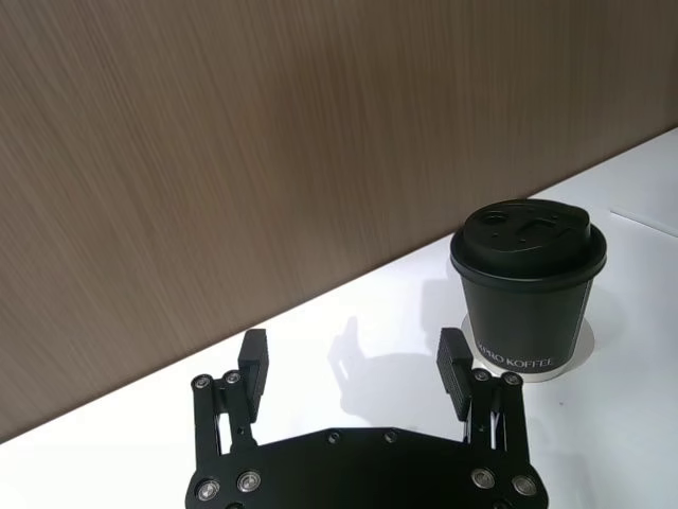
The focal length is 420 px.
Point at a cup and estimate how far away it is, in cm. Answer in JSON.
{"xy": [527, 286], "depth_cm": 22.4}
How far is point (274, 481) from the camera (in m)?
0.108
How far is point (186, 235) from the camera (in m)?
0.344
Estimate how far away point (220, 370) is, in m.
0.368
